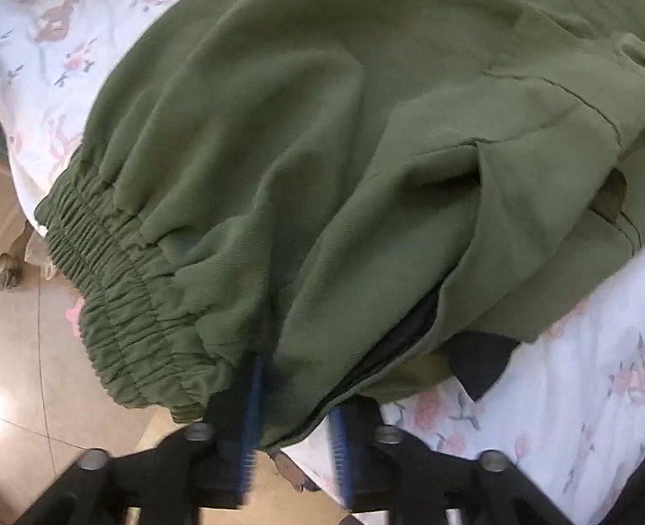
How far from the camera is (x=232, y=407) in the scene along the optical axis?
0.08 metres

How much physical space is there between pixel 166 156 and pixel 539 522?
0.15 meters

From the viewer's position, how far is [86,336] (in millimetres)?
113

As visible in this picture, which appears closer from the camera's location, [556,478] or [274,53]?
[274,53]

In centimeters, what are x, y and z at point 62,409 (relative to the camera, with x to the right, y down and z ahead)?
(-59.4, 33.5, 59.2)

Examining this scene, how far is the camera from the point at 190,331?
11.5 centimetres

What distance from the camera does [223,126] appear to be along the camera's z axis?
118 mm

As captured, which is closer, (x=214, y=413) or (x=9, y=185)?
(x=214, y=413)

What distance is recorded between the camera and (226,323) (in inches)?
4.42

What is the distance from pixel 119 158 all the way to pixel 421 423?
0.18 meters

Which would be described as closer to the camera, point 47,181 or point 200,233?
point 200,233

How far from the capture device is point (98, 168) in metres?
0.13

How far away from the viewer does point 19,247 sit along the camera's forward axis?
1.949 feet

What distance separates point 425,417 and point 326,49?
17.4 centimetres

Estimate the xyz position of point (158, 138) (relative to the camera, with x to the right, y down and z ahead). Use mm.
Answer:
(-60, -47, 115)

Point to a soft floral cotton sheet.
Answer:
[603,397]

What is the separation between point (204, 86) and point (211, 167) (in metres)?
0.03

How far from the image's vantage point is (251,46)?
0.391 feet
